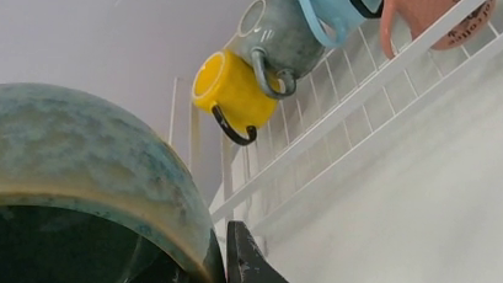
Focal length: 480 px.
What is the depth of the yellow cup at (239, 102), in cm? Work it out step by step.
Physical size: about 10.7 cm
Opposite edges: (203, 67), (262, 124)
Apparent size = sqrt((262 - 203)^2 + (124 - 67)^2) = 82 px
Depth = focal length * physical size / apparent size = 480 * 10.7 / 82 = 62.6 cm
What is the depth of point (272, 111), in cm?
62.0
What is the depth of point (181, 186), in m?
0.109
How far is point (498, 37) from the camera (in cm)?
37.1
